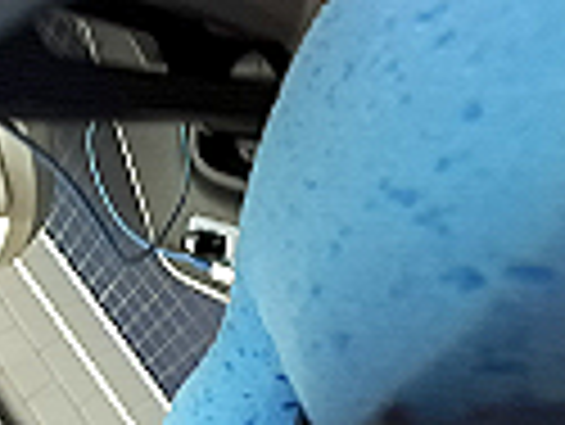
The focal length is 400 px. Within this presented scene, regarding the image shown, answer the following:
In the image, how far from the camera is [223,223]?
1.466 feet

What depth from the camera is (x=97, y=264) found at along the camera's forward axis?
1.058 m

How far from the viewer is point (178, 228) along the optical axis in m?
0.477

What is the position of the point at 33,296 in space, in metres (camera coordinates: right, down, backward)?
(-0.673, 0.227, -1.048)

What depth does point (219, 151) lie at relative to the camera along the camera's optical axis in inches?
17.33

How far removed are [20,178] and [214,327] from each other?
0.574 meters

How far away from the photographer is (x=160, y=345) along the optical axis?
1027mm

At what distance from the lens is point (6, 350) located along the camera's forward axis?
0.945 m

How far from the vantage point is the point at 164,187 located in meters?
0.479

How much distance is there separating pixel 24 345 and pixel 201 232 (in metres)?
0.816

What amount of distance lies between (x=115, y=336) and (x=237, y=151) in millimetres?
844

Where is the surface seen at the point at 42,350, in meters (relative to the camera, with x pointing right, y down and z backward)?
(-0.610, 0.351, -0.984)

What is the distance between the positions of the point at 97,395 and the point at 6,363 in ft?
0.738

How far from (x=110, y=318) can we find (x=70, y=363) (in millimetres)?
146

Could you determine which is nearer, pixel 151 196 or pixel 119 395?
pixel 151 196

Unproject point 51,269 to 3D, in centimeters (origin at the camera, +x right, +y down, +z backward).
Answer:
(-62.8, 15.4, -105.8)

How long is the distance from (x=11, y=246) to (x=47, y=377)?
57.1 centimetres

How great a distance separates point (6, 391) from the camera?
895 mm

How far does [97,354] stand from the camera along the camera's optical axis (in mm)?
1026

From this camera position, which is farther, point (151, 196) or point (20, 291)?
point (20, 291)

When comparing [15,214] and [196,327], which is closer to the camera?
[15,214]
